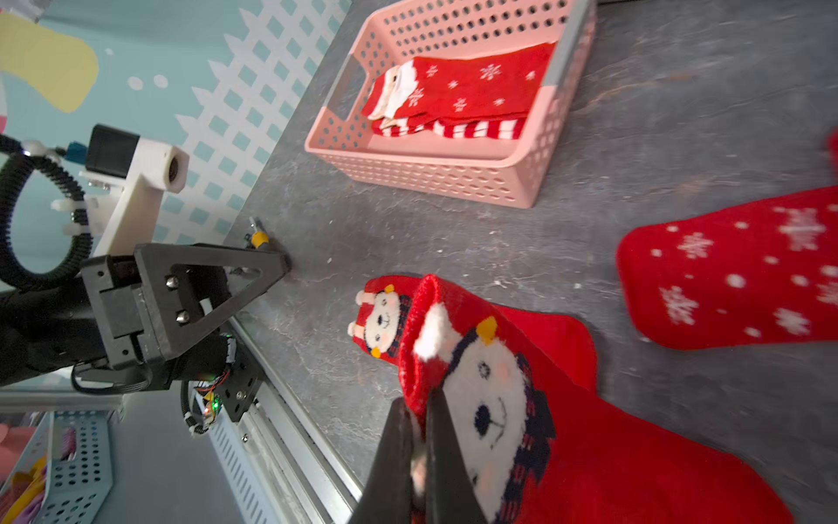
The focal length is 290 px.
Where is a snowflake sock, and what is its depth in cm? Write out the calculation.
Pixel: (729, 277)
Endpoints: (726, 209), (735, 345)
Size in the image = √((735 - 726)² + (345 - 209)²) = 136 px
Actual size ≈ 8.3 cm
Distance = focal length · actual size / size in the image = 290 · 8.3 / 136 = 17.7 cm
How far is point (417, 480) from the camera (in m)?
0.07
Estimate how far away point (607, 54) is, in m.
0.29
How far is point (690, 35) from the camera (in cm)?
25.3
